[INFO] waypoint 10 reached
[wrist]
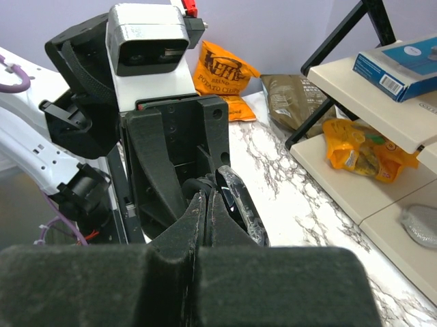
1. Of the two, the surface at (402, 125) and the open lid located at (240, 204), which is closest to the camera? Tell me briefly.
Going with the open lid located at (240, 204).
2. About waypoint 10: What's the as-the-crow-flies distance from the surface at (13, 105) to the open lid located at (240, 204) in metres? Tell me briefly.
They're about 0.289m apart.
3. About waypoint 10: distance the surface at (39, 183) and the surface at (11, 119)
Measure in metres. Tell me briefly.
My estimate is 0.105m.
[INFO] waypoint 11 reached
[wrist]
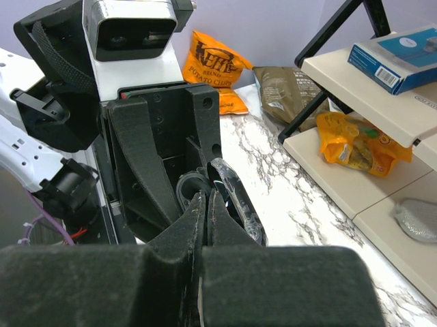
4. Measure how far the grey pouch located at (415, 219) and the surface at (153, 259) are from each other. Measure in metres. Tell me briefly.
The distance is about 0.582m.
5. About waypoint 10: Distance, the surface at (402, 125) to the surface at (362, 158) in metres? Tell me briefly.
It's about 0.182m.
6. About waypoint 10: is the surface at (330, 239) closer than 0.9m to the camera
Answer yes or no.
yes
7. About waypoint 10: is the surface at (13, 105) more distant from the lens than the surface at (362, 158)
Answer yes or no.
no
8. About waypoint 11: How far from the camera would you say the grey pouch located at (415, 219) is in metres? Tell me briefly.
Approximately 0.483m.
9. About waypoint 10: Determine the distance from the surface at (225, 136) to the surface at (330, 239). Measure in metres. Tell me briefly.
That's roughly 0.418m.
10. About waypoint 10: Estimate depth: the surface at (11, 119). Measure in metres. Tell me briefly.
Looks like 0.390m.
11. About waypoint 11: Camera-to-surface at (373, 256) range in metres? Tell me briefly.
It's about 0.484m away.
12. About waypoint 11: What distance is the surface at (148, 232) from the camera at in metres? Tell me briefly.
Around 0.194m.
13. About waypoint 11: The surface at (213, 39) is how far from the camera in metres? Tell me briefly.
I'd estimate 0.664m.
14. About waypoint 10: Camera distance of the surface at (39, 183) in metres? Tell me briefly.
0.428m, roughly.
